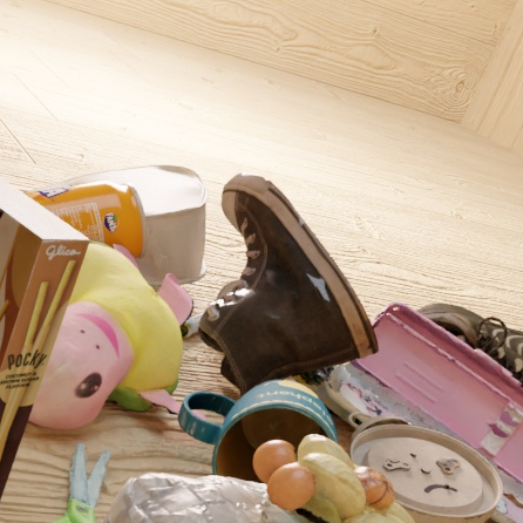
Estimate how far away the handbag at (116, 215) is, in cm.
106.0
